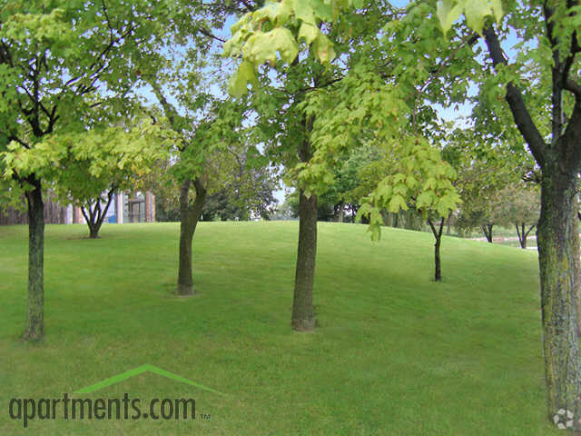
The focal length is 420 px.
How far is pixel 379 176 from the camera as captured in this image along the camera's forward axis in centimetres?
1867

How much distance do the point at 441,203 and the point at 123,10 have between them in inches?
294

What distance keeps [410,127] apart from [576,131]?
3.47m

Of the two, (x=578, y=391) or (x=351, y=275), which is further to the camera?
(x=351, y=275)

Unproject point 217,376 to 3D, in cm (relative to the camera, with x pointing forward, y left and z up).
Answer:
(756, 131, -283)

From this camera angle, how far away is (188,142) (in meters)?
8.90

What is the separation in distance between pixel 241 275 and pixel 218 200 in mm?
35234

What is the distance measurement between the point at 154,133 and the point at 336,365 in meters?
5.50

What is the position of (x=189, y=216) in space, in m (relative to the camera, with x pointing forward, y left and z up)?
(13.04, 3.12, 0.04)

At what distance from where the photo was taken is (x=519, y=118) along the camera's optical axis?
21.2 feet

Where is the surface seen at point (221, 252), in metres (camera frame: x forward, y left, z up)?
(20.78, 3.37, -1.72)

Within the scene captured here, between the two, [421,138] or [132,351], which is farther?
[132,351]

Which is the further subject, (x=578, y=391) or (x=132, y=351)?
(x=132, y=351)

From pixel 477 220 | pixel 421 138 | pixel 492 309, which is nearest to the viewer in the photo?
pixel 421 138

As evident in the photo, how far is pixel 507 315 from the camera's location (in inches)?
539

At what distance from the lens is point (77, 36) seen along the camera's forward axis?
7383 millimetres

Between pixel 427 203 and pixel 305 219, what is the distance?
605 cm

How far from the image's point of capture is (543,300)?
611cm

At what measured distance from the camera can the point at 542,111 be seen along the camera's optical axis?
422 inches

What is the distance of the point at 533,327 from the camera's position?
1223 centimetres

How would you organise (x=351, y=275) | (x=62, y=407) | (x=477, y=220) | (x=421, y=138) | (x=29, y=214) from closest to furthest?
(x=421, y=138), (x=62, y=407), (x=29, y=214), (x=351, y=275), (x=477, y=220)

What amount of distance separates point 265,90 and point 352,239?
2042cm

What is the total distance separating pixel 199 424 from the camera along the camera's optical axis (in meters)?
6.05
